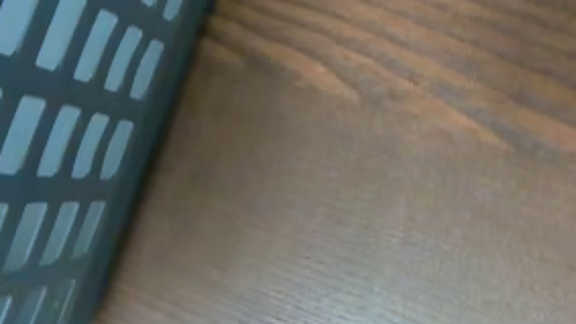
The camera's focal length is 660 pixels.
relative depth point (507, 13) wrt point (43, 104):
0.045 meters
point (155, 109) camera distance:
0.341 meters
Euclidean distance point (155, 109) to point (145, 200):
0.048 meters
nearer to lens (point (145, 200) / point (137, 3)):
Point (137, 3)
point (41, 11) camera depth:
0.239 meters
point (210, 194) z-depth:
0.343 meters
